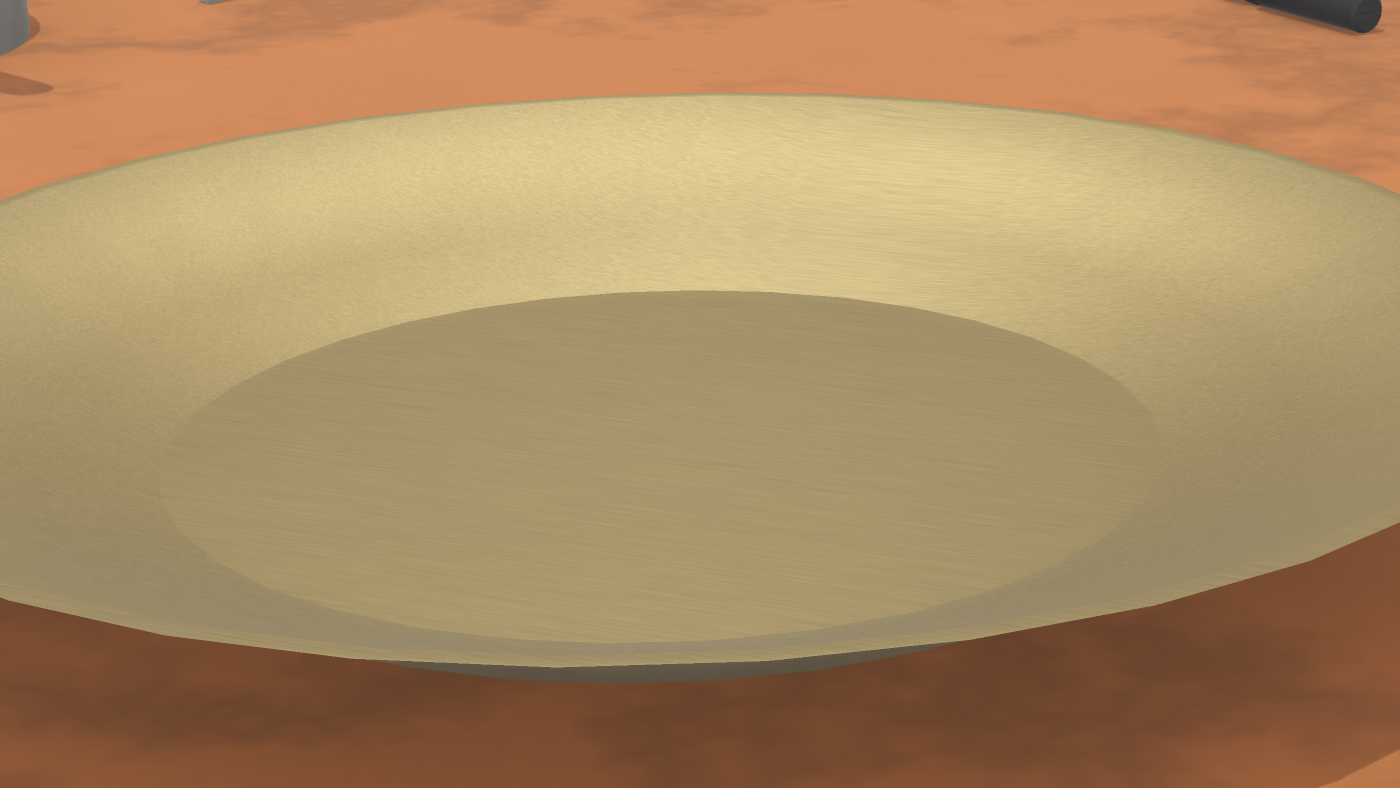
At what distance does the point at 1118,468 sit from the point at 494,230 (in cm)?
13.8

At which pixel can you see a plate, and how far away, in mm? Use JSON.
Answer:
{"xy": [687, 381], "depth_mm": 452}

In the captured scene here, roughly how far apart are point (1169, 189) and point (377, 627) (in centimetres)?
18.2

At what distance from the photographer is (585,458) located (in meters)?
0.42

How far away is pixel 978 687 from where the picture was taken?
0.36m

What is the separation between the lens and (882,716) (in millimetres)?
350

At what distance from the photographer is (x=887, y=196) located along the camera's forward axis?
511mm

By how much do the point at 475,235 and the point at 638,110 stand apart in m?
0.04

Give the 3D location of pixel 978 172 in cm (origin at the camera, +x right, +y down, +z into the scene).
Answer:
(4.8, -3.8, 51.0)

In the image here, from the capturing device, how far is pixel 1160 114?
0.62 metres

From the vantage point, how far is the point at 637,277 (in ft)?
1.64

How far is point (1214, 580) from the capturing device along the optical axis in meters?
0.32

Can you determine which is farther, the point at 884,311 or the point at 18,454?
the point at 884,311

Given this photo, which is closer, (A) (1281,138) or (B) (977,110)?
(B) (977,110)

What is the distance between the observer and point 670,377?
1.491 ft

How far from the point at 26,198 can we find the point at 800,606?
0.17 metres

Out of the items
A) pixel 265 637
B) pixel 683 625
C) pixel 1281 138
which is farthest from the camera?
pixel 1281 138

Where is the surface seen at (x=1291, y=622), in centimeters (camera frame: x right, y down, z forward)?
(7.4, 2.8, 37.2)
